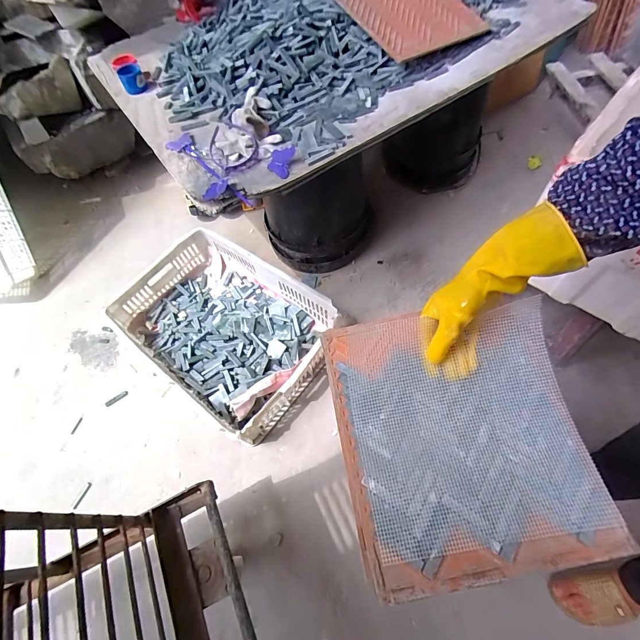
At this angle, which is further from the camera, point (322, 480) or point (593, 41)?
point (593, 41)

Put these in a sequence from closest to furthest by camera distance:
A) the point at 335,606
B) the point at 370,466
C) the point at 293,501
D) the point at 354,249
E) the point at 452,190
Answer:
the point at 370,466 < the point at 335,606 < the point at 293,501 < the point at 354,249 < the point at 452,190

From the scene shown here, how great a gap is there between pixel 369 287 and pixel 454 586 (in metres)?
0.80

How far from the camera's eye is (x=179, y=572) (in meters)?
0.61

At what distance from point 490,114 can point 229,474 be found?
65.88 inches

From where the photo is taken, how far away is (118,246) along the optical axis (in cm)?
119.4

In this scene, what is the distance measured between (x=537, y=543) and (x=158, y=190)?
1436 mm

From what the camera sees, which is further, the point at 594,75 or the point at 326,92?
the point at 594,75

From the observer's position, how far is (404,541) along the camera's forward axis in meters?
0.42

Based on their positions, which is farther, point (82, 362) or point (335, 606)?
point (82, 362)

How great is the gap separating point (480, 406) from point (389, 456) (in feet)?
0.47

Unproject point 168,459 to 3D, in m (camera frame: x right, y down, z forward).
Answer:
(-0.383, 0.353, 0.872)

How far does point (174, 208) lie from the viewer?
1.25m

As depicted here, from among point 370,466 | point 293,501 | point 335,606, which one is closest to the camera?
point 370,466

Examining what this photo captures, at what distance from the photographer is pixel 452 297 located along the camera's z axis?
450 millimetres

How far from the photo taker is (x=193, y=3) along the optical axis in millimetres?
1093

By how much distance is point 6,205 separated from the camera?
1.02 metres

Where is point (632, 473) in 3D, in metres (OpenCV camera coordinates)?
(0.580, 0.287, 0.642)

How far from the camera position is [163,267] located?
1.02m

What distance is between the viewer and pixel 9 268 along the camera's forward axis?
1052 mm

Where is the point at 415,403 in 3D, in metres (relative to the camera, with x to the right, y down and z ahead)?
(0.135, 0.118, 0.486)

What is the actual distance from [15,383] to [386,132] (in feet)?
3.81

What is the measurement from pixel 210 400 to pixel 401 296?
62.1cm
